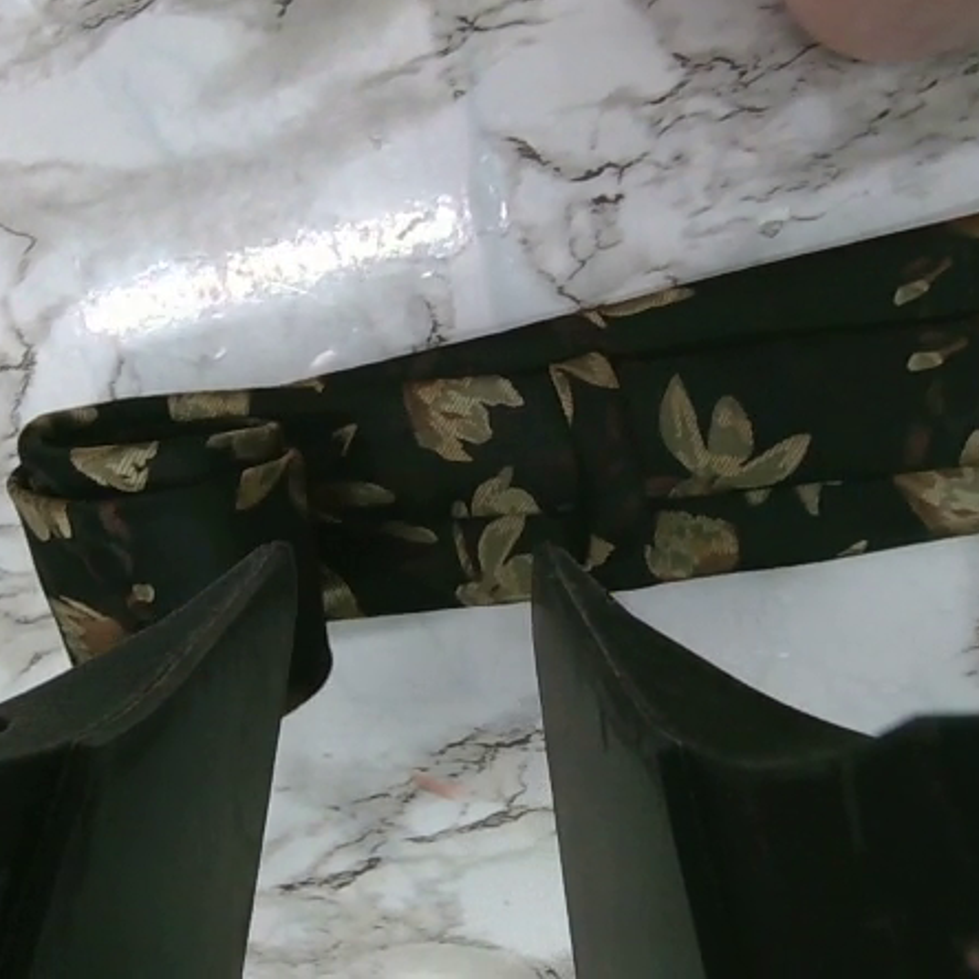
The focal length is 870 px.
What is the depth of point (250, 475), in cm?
16.0
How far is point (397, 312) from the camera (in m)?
0.205
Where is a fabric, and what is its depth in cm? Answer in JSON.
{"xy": [920, 384], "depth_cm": 18.4}
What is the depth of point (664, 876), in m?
0.060
